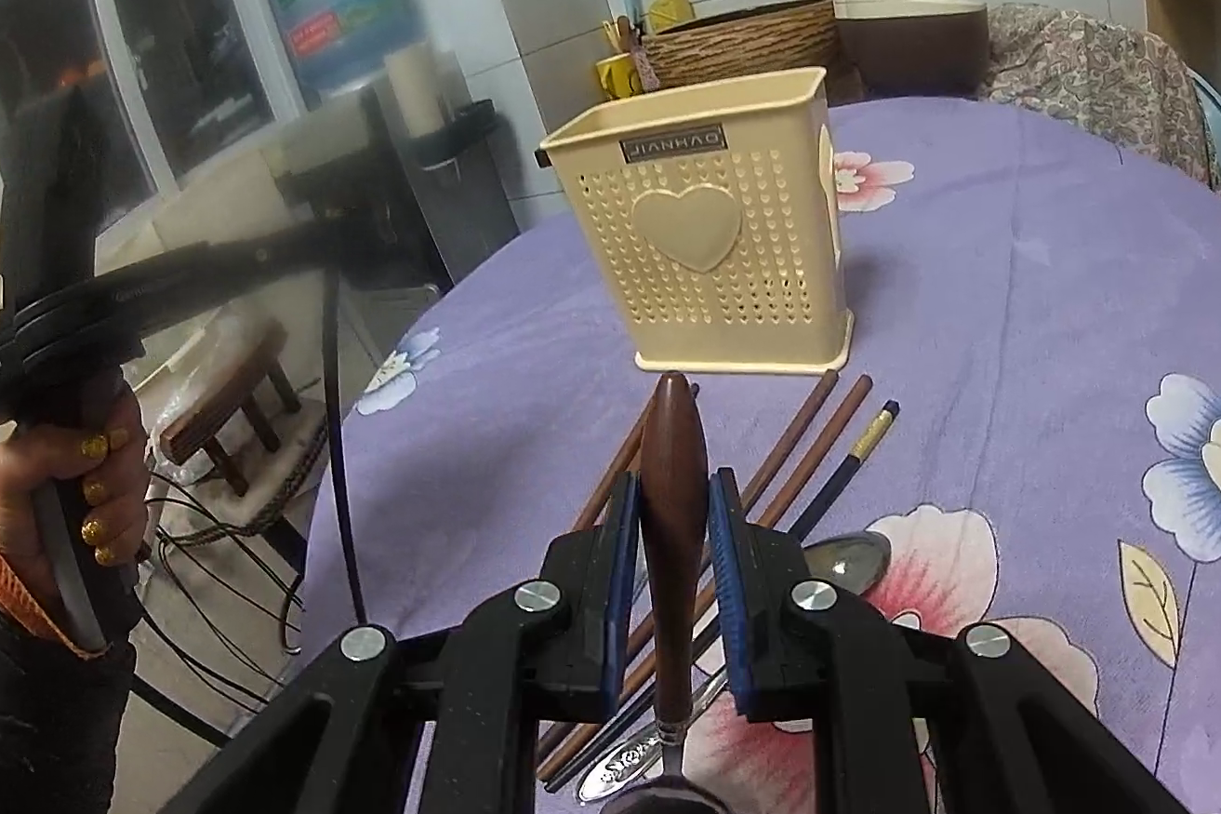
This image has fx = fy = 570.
* **the heart at (x=694, y=226) grip opening:** 2.1 inches
* **farther from lens, the heart at (x=694, y=226) or the spoon at (x=854, y=562):** the heart
* **the purple flowered cloth at (x=1137, y=461) distance to camera:** 7.7 inches
